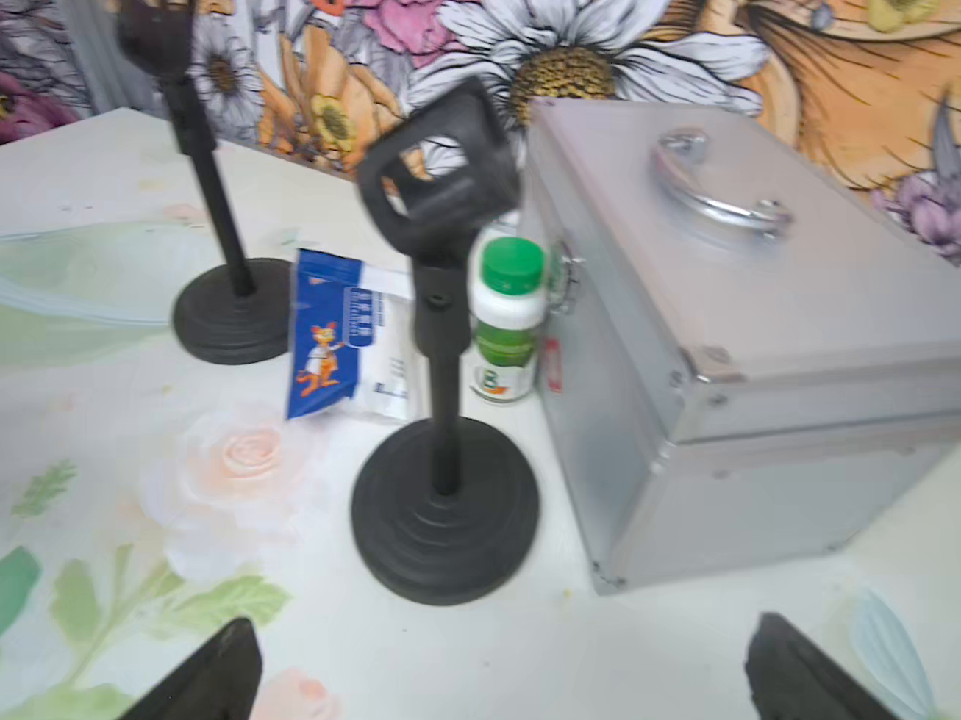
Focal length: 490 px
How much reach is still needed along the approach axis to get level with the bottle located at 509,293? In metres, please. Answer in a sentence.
Along the gripper's pointing direction, the bottle located at 509,293 lies ahead of the fingertips by 0.227m.
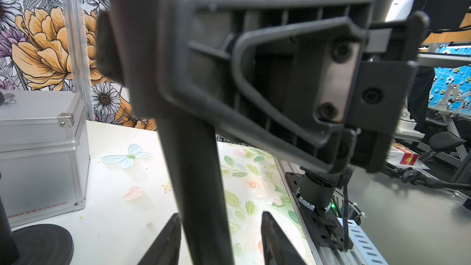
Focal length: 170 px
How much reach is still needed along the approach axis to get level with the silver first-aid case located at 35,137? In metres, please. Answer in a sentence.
Along the gripper's pointing direction, the silver first-aid case located at 35,137 lies ahead of the fingertips by 0.148m.
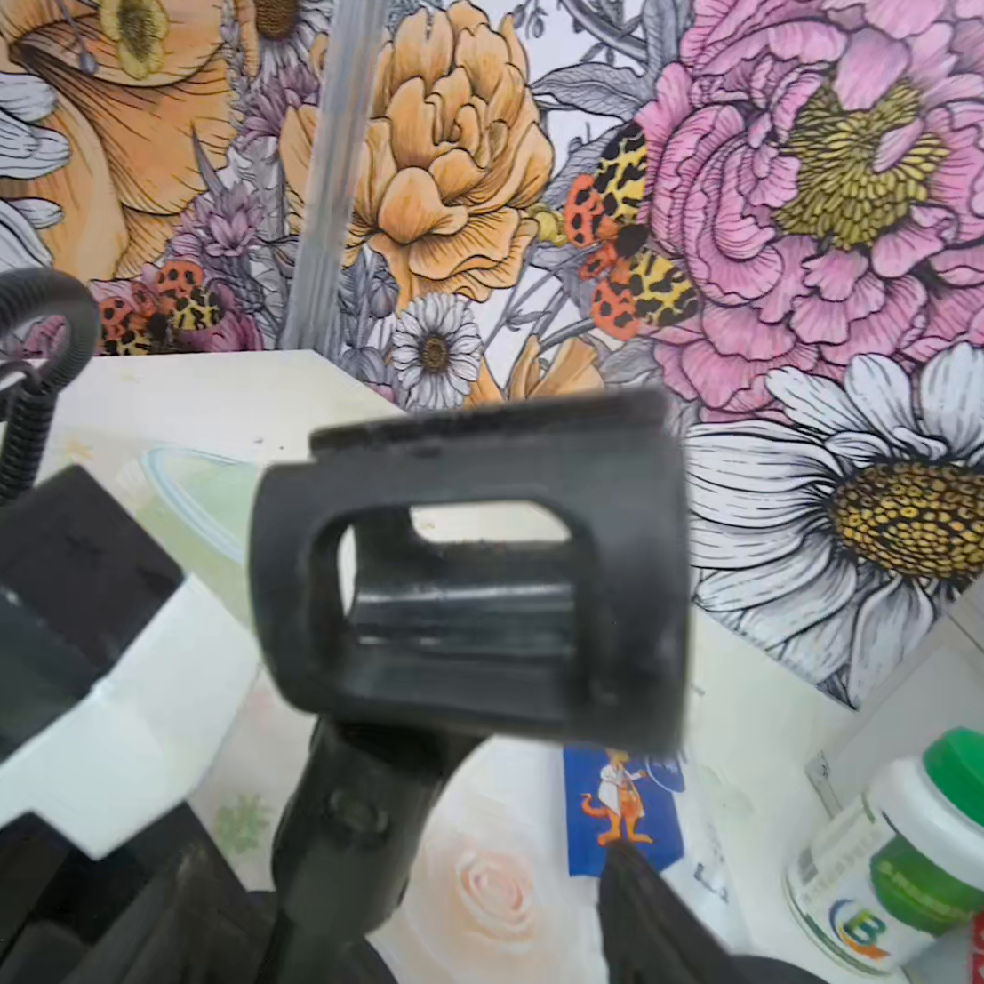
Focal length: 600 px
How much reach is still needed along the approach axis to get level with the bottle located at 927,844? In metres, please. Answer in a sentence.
Along the gripper's pointing direction, the bottle located at 927,844 lies ahead of the fingertips by 0.098m.
